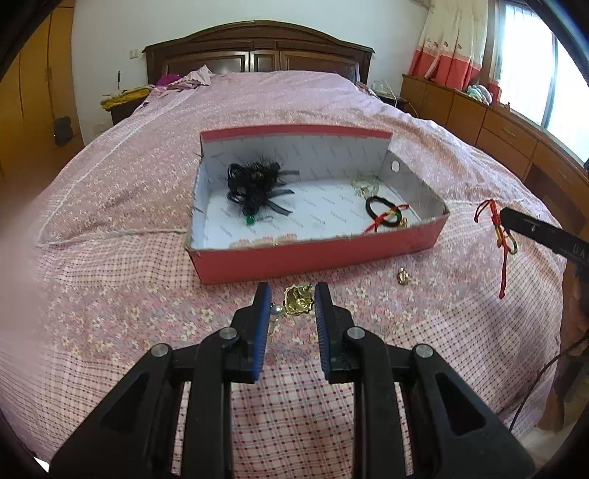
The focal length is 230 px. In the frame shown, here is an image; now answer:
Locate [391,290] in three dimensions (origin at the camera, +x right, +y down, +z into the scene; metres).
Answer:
(0.096, 0.053, 0.196)

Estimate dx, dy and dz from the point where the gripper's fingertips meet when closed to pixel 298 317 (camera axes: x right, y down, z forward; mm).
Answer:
(6, 33, 46)

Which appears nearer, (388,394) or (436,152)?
(388,394)

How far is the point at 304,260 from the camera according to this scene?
0.626ft

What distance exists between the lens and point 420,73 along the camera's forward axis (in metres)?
1.665

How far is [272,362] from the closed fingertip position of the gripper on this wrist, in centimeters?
6.0

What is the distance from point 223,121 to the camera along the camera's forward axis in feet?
1.814

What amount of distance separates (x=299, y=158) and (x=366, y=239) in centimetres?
16.7

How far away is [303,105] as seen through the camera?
0.739 m

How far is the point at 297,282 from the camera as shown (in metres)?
0.201

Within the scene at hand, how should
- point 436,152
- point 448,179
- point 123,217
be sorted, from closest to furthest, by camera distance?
point 123,217 < point 448,179 < point 436,152

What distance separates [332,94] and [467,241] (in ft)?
3.516

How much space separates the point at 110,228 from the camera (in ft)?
0.769

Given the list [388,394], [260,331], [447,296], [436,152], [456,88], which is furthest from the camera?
[456,88]

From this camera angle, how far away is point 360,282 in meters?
0.201

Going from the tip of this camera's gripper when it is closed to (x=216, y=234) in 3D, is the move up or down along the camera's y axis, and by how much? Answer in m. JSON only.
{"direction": "up", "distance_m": 0.036}

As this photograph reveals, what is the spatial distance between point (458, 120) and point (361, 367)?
7.100 feet

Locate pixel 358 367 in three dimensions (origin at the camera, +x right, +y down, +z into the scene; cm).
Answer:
(2.2, 4.3, 6.3)

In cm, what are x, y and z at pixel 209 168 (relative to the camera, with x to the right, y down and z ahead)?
(-10.8, -8.8, 27.8)

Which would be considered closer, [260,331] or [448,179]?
[260,331]

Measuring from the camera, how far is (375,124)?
638 millimetres

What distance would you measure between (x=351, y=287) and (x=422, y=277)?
0.086 meters

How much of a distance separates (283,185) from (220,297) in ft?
0.607

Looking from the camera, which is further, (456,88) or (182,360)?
(456,88)

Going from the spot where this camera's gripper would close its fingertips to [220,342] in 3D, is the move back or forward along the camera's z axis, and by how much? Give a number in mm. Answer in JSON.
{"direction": "back", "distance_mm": 60}

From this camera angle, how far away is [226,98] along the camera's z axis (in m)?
0.878

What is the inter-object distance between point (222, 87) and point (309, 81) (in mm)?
585
